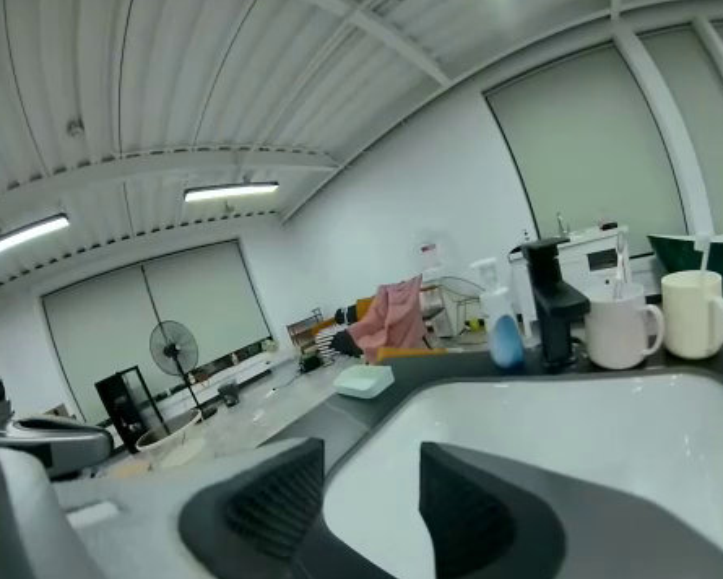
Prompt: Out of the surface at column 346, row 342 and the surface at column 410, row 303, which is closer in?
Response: the surface at column 410, row 303

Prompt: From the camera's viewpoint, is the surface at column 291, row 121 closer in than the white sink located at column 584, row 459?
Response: no

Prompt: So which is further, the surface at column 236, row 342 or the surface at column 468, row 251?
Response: the surface at column 236, row 342

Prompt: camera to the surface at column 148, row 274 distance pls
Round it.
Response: 3.4 m

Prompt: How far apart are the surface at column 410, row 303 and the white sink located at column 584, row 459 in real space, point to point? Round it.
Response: 2.1 m

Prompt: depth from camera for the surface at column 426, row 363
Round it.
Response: 0.5 m

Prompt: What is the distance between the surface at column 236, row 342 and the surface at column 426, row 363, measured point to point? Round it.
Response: 4.4 m

